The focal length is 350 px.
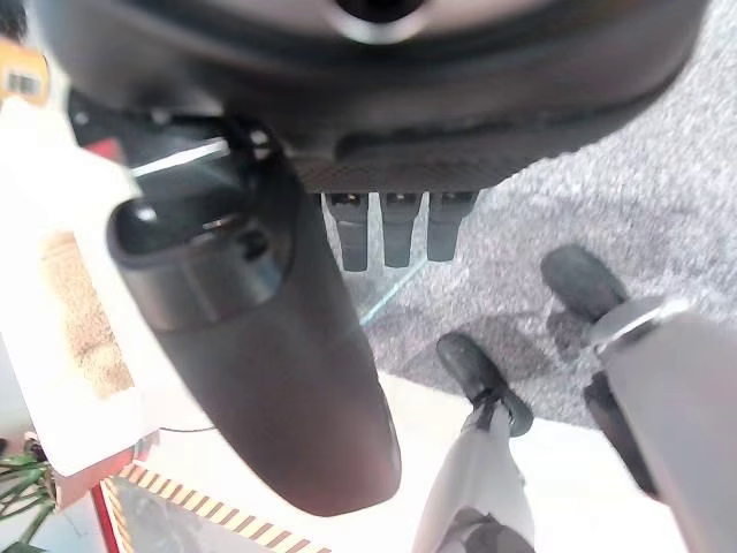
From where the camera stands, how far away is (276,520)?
3.048 ft

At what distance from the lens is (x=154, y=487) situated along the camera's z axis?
1.179 metres

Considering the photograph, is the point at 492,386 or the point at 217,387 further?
the point at 492,386

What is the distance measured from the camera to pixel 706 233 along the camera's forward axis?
0.476 m

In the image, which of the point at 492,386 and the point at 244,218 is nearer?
the point at 244,218

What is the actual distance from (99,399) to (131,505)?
1.130m

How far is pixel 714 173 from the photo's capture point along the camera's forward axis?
18.35 inches

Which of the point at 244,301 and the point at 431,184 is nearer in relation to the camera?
the point at 244,301

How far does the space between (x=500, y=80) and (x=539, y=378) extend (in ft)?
2.104

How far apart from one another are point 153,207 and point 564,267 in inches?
23.63

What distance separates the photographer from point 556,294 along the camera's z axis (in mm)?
565

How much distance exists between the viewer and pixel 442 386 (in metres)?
0.672

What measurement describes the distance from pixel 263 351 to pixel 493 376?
625mm

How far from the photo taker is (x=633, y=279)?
520mm

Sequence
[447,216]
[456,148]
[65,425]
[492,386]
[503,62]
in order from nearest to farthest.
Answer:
1. [503,62]
2. [456,148]
3. [447,216]
4. [65,425]
5. [492,386]

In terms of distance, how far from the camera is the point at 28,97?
456mm

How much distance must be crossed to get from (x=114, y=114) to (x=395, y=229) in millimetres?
94

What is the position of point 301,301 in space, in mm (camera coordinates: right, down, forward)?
(-12, 3, 61)

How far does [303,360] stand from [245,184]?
0.034 metres

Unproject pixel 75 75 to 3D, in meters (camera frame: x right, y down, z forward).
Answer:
(-0.039, -0.028, 0.046)

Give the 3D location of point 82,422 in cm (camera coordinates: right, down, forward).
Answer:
(-38.2, 18.2, 46.4)

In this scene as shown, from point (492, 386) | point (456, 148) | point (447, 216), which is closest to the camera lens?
point (456, 148)

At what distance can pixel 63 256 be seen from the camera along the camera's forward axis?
491 mm
